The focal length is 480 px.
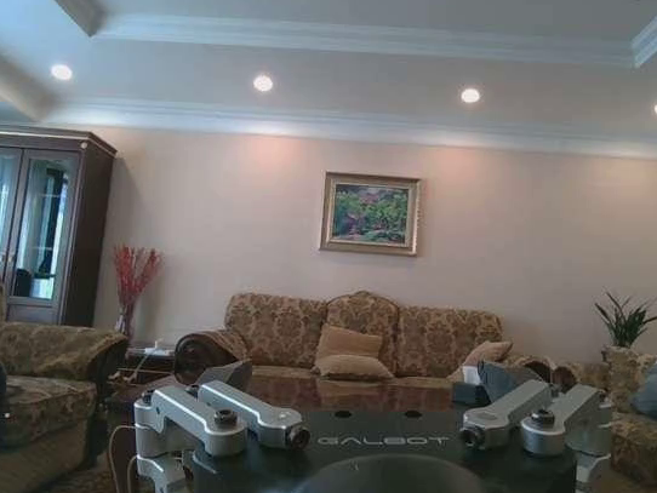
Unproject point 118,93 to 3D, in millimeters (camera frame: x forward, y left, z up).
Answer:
(3947, 1719, 1249)

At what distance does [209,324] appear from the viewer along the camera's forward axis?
3771 mm

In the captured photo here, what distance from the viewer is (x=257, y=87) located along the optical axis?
11.886ft

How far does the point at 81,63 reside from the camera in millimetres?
3480

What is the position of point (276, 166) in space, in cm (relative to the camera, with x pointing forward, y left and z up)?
(395.8, 42.4, 65.9)

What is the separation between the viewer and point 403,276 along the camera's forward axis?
12.394ft

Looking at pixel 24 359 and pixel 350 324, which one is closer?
pixel 24 359

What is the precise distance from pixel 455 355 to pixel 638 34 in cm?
232.0

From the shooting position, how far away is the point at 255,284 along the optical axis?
3.815 metres

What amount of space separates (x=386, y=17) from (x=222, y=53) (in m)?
1.104

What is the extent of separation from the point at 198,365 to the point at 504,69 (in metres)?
2.679

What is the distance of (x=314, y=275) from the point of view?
3.808m

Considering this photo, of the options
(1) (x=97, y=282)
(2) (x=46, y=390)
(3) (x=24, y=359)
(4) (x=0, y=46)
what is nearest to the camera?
(2) (x=46, y=390)

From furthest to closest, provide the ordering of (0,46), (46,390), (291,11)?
(0,46), (291,11), (46,390)

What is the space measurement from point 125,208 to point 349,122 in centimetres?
198.1

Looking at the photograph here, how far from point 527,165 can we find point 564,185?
0.340 meters

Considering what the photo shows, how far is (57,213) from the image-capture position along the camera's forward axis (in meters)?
3.601

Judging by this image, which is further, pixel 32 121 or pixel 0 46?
pixel 32 121

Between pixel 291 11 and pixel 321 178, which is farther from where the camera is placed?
pixel 321 178

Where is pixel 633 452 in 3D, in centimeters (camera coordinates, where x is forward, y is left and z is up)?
(185.0, -124.2, -84.0)

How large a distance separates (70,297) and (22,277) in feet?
1.288

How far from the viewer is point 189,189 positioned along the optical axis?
395.8 cm

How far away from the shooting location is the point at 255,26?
3.021 metres
